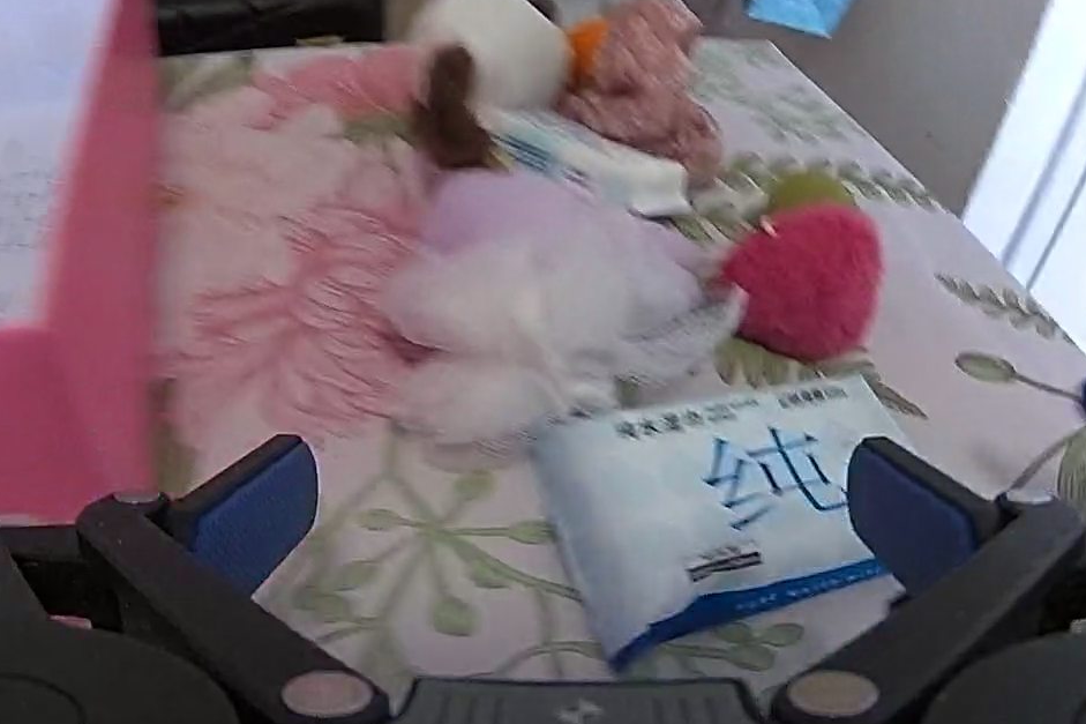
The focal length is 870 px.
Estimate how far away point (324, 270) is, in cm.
31.7
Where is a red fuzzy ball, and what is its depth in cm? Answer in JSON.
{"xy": [808, 283], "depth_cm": 29.4}
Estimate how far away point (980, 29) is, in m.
0.724
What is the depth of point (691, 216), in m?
0.377
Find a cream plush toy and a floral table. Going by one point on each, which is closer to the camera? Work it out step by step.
Cream plush toy: pixel (496, 52), depth ≈ 36.4 cm
Floral table: pixel (358, 525), depth ≈ 23.4 cm
Depths: 23.4 < 36.4
Closer to the camera: floral table
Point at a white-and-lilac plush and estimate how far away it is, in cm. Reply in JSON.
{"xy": [531, 295], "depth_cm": 23.7}
